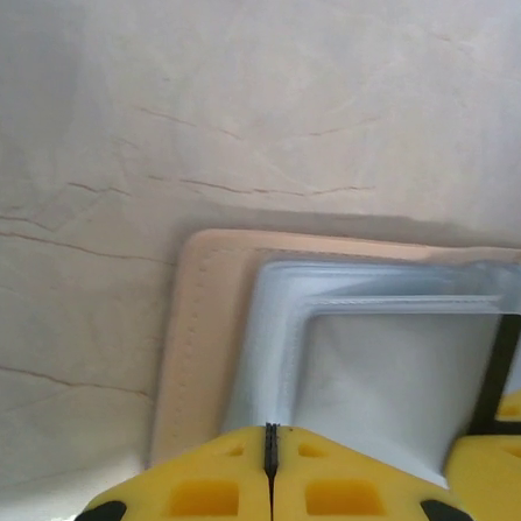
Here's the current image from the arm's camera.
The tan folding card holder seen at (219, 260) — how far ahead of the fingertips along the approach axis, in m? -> 0.011
